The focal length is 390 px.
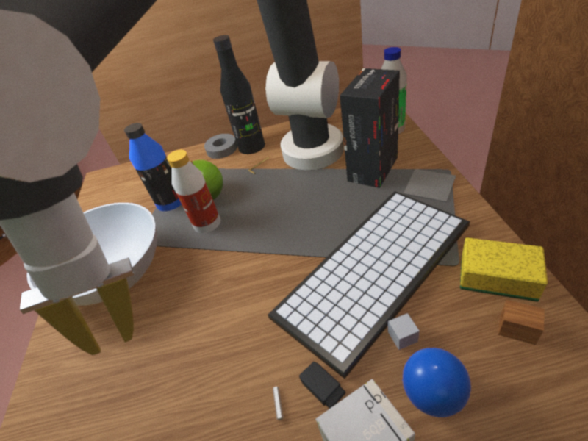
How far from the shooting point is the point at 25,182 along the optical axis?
0.813 ft

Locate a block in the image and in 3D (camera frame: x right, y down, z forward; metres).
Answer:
(521, 322), at (0.254, 0.114, 0.432)

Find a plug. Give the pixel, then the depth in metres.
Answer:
[322, 384], 0.439 metres

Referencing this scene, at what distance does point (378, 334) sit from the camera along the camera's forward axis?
47.1 cm

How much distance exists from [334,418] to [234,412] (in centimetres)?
15.0

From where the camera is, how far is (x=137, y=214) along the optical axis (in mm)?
653

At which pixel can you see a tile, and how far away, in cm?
[430, 185], 65.9 cm

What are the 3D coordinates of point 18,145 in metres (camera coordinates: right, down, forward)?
(-0.159, -0.043, 0.223)

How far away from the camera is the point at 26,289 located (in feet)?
6.137

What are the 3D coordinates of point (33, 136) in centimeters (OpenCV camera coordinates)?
(-15.5, -5.0, 23.0)

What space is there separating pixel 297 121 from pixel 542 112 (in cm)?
57.4

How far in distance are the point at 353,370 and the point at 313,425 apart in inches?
3.01

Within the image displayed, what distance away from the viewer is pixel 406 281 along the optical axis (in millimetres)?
512

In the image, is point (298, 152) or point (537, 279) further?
point (298, 152)

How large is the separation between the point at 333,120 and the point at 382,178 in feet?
0.845

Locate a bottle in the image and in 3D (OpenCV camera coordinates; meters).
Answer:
(238, 100), at (-0.107, -0.231, 0.744)

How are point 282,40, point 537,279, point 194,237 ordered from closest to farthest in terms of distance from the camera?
point 537,279
point 282,40
point 194,237

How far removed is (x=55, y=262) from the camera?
290mm

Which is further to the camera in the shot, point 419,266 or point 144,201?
point 144,201

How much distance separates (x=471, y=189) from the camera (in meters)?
0.641

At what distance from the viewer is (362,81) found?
1.998ft
